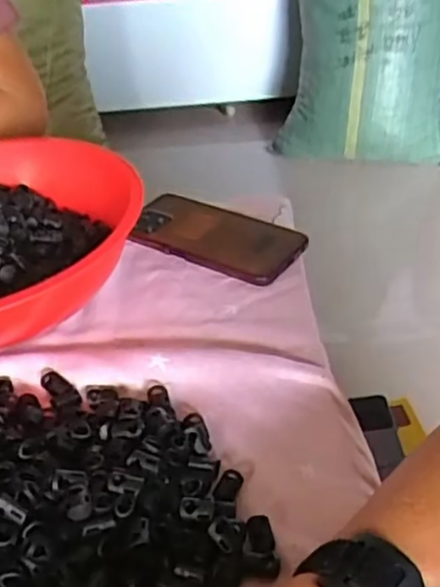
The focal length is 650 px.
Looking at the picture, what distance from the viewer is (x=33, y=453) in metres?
0.38

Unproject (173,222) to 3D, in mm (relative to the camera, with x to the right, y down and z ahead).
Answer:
(-41, -59, 607)

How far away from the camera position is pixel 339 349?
205.6 cm

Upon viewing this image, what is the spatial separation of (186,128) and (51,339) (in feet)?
5.14

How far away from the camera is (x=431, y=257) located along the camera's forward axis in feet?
6.20

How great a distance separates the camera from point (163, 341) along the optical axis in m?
0.49

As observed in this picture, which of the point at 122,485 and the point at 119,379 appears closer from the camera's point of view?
the point at 122,485

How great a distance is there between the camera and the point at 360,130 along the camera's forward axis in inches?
67.45

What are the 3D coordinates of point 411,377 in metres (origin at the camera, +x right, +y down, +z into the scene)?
(0.650, 0.289, 2.160)

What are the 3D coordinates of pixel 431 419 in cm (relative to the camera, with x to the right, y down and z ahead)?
(72.6, 43.1, 215.0)

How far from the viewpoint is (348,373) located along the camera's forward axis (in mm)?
2118

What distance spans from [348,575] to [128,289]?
0.34 m

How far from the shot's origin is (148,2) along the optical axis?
6.383ft

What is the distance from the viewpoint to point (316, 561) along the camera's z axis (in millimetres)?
277

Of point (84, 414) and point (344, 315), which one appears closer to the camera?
point (84, 414)

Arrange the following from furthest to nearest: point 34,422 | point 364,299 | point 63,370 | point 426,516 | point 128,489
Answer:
1. point 364,299
2. point 63,370
3. point 34,422
4. point 128,489
5. point 426,516

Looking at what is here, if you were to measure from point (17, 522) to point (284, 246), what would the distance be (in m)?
0.33

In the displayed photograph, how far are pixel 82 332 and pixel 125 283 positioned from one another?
0.223 ft

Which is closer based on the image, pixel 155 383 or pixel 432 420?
pixel 155 383

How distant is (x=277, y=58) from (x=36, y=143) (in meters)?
1.90

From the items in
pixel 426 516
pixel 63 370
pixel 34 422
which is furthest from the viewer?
pixel 63 370

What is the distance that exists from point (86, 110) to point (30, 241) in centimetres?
138.1

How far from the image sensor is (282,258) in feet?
1.81
